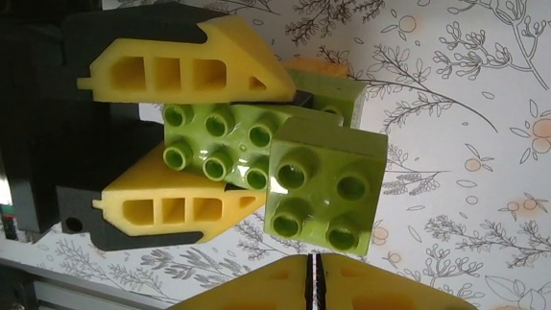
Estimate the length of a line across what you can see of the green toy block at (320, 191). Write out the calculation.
Actual span ≈ 3.4 cm
Opposite edges: (310, 243), (334, 126)
Span in the image = √((334 - 310)² + (243 - 126)²) = 119 px
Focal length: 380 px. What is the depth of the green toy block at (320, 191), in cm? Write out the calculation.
Distance = focal length · actual span / span in the image = 380 · 3.4 / 119 = 10.9 cm
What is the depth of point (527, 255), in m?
0.226
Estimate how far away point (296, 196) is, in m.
0.105
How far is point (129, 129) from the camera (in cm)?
17.1
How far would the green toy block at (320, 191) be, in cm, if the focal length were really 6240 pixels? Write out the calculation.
Distance = focal length · actual span / span in the image = 6240 · 3.4 / 119 = 178.3 cm
